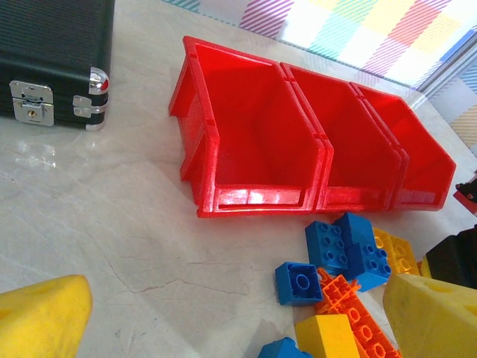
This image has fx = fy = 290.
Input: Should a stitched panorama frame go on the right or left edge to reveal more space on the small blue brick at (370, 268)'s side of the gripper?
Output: Right.
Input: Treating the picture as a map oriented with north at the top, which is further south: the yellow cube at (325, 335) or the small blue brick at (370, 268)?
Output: The yellow cube.
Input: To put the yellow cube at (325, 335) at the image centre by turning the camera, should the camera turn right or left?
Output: Right.
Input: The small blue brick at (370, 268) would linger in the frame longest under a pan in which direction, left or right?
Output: Right.
